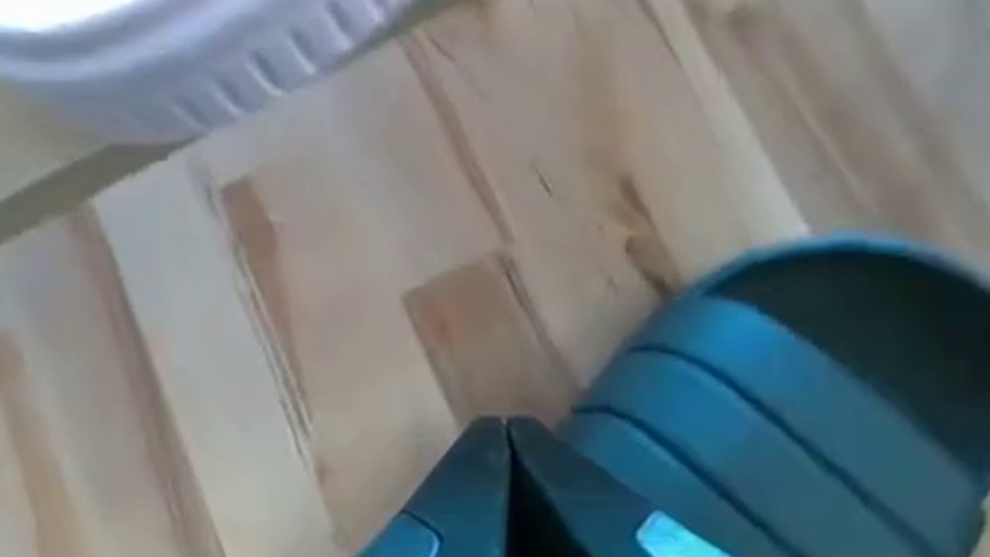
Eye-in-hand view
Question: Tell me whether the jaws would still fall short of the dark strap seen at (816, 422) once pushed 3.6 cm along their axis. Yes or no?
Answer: yes

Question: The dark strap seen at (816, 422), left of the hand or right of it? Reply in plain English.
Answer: Right.

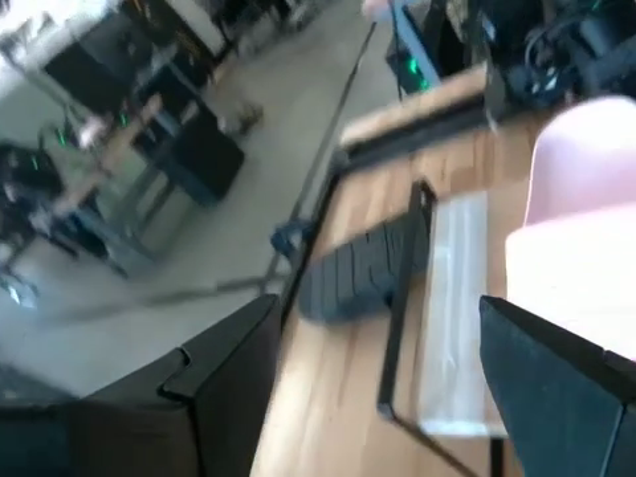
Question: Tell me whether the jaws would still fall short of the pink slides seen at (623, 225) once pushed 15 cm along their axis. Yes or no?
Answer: no

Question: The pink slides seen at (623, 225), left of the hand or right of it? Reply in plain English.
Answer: Right.

